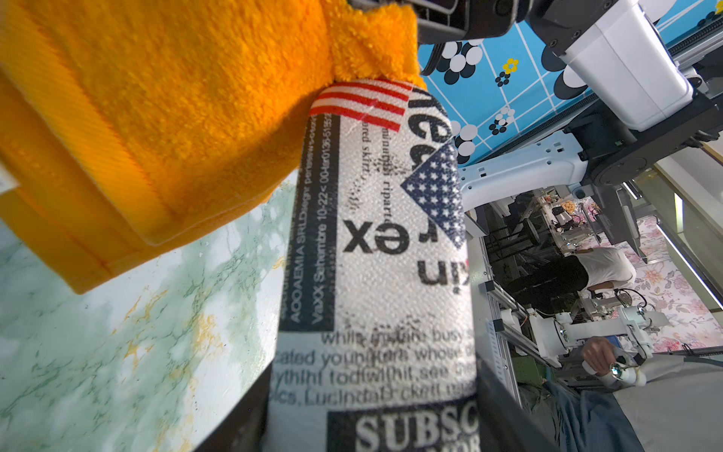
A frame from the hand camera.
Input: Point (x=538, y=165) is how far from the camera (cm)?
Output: around 36.5 centimetres
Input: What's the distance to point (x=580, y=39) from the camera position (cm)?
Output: around 22.6 centimetres
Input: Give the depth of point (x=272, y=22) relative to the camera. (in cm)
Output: around 7.5 centimetres
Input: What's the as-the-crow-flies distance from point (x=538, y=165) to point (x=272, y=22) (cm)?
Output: around 39.6 centimetres
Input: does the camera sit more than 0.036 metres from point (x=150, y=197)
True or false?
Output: true
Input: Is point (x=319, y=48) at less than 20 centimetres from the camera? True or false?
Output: true
